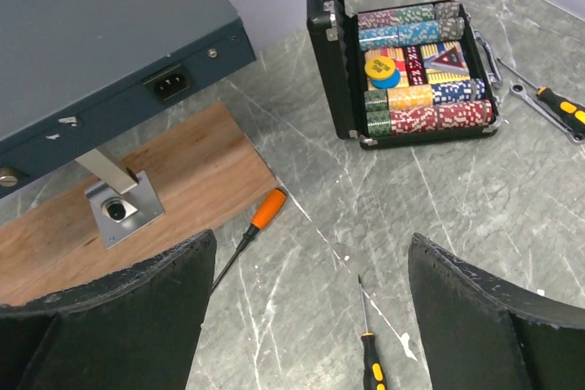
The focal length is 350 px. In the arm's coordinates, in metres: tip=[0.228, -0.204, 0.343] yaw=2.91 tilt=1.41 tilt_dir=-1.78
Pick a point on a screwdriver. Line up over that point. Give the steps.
Screwdriver: pixel (268, 209)
Spot straight below the gripper: (353, 343)
Offset right in the image ≈ -0.118 m
Offset up in the image ≈ 0.179 m
Image right, in the arm's axes = (cos(yaw), sin(yaw)) = (cos(2.91), sin(2.91)) = (-0.973, 0.230)
Image up, in the arm's axes = (-sin(yaw), cos(yaw)) = (-0.230, -0.973)
Move = offset right × image right + offset up × image up = -0.118 × (-0.973, 0.230) + 0.179 × (-0.230, -0.973) = (0.074, -0.201) m
New position = tip + move = (0.228, -0.204) + (0.074, -0.201) = (0.302, -0.405) m
Distance to move = √(0.074² + (-0.201)²) = 0.214 m
Already lined up (within 0.02 m)? 0.214 ≥ 0.02, so no
